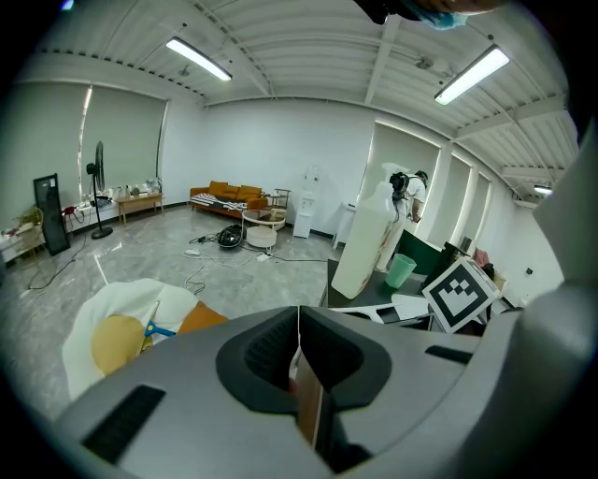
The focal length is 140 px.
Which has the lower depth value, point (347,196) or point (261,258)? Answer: point (261,258)
